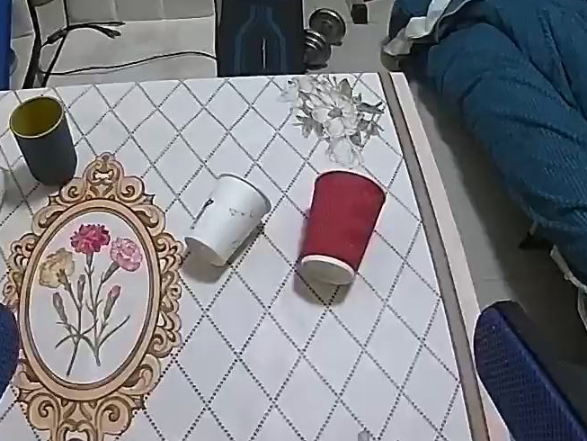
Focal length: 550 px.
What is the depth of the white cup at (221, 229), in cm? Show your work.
Real span ~ 10.0 cm
Endpoints: (203, 257), (251, 184)
Span in pixels = sqrt((251 - 203)**2 + (257 - 184)**2) = 87 px
Depth = focal length * real span / span in pixels = 550 * 10.0 / 87 = 63.2 cm
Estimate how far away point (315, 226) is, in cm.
61.8
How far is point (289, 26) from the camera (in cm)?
192.6
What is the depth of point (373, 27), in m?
2.200
